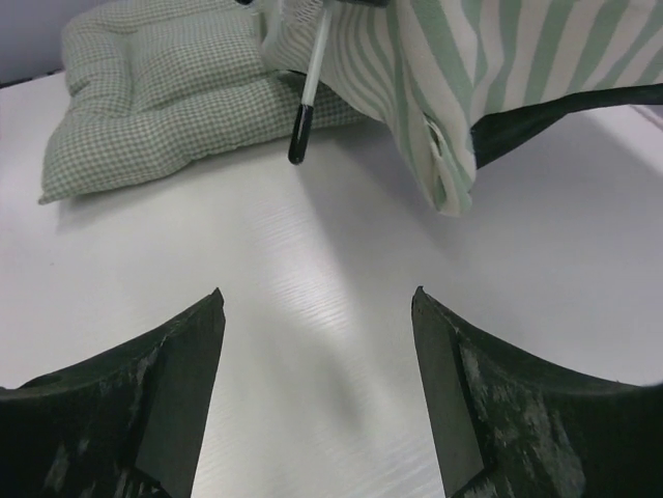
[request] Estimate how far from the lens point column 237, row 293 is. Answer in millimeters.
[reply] About 367 millimeters
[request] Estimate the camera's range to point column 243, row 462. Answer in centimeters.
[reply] About 29.3 centimeters
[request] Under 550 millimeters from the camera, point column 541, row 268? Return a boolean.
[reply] True
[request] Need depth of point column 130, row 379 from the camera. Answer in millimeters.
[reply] About 82 millimeters
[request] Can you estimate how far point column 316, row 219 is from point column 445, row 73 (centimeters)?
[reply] About 24.9 centimeters
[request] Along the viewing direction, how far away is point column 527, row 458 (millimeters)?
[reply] About 63 millimeters
